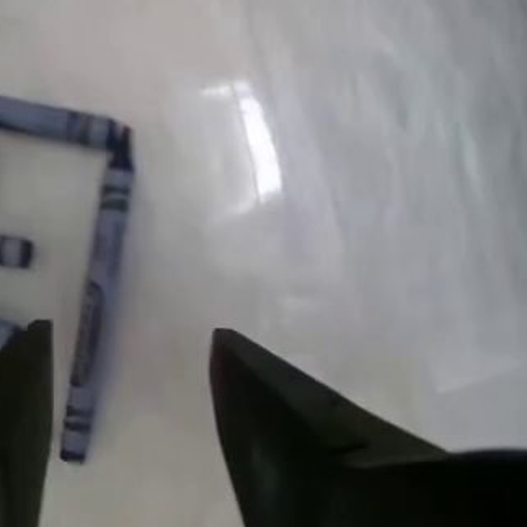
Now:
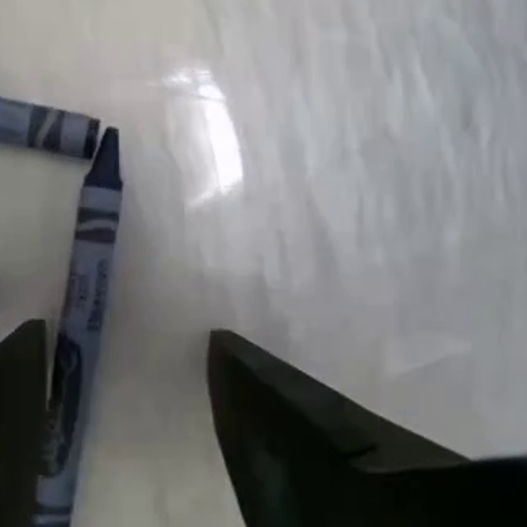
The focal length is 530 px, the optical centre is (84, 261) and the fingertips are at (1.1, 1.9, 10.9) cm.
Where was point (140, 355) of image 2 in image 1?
[151, 312]
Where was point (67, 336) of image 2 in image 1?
[92, 281]
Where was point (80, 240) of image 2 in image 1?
[104, 209]
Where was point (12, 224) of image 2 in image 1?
[53, 198]
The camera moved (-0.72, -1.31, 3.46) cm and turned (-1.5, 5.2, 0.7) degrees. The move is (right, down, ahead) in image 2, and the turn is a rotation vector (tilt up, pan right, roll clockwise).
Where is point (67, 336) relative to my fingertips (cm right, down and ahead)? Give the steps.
In image 1: (92, 281)
Lens distortion: small
Without the rotation = (92, 281) rotated by (1.5, -5.2, -0.7) degrees = (44, 267)
Parallax in y = 267 - 336 = -69 px
Pixels from centre = 267 - 261 = 6 px
Depth = (focal length · move down - pixels from centre · move ahead) / parallax = (530 · (-1.31) - 6 · 3.46) / (-69) = (-694.3 - 20.76) / (-69) = -715.06 / (-69) = 10.4 cm
Right of the camera = (x - centre x) · depth / focal length = (67 - 84) · 10.4 / 530 = -0.3 cm
Down from the camera = (y - centre y) · depth / focal length = (336 - 261) · 10.4 / 530 = 1.5 cm
Offset = (right, down, depth) - fingertips = (-0.3, 1.5, 10.4) - (1.1, 1.9, 10.9) = (-1.4, -0.4, -0.5) cm
Between the fingers? yes
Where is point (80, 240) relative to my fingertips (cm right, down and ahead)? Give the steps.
In image 1: (104, 209)
Lens distortion: small
Without the rotation = (104, 209) rotated by (1.5, -5.2, -0.7) degrees = (55, 195)
Parallax in y = 195 - 240 = -45 px
Pixels from centre = 195 - 261 = -66 px
Depth = (focal length · move down - pixels from centre · move ahead) / parallax = (530 · (-1.31) - (-66) · 3.46) / (-45) = (-694.3 - (-228.36)) / (-45) = -465.94 / (-45) = 10.4 cm
Right of the camera = (x - centre x) · depth / focal length = (80 - 84) · 10.4 / 530 = -0.1 cm
Down from the camera = (y - centre y) · depth / focal length = (240 - 261) · 10.4 / 530 = -0.4 cm
Offset = (right, down, depth) - fingertips = (-0.1, -0.4, 10.4) - (1.1, 1.9, 10.9) = (-1.2, -2.3, -0.5) cm
Between the fingers? no
